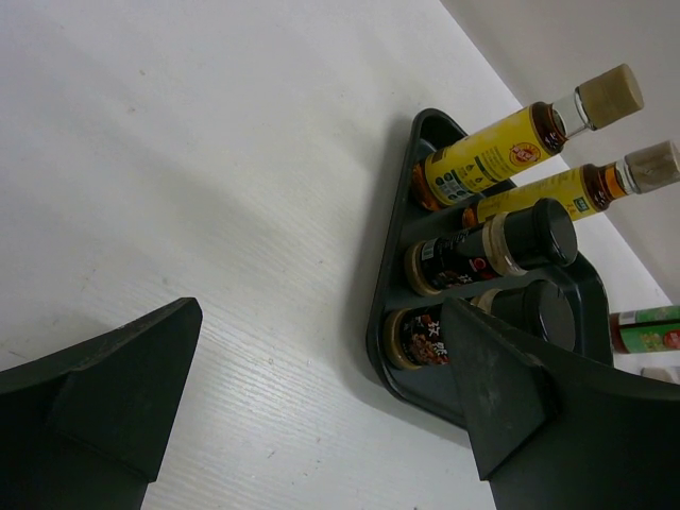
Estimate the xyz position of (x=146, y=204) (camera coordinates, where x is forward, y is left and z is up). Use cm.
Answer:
(19.7, 8.9, 2.7)

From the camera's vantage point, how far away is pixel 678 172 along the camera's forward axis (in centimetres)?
25.8

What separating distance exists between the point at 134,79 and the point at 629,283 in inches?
27.67

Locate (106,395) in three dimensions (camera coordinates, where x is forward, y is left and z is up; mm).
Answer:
(91, 50, -30)

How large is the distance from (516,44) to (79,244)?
533 millimetres

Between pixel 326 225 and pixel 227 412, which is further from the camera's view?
pixel 326 225

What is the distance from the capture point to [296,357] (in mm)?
228

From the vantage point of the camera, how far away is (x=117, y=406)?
9.6 cm

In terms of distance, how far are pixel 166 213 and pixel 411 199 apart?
194 mm

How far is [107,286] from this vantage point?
17.8 centimetres

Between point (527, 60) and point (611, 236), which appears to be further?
point (611, 236)

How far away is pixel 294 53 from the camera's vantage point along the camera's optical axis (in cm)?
28.7

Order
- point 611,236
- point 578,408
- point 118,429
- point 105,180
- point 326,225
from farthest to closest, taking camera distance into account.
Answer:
point 611,236
point 326,225
point 105,180
point 118,429
point 578,408

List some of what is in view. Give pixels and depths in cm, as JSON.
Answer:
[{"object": "tray", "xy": [398, 287], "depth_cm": 29.2}]

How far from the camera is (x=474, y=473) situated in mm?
297

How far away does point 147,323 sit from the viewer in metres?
0.115

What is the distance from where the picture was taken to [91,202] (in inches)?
7.17

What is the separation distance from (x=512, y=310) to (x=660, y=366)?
598mm
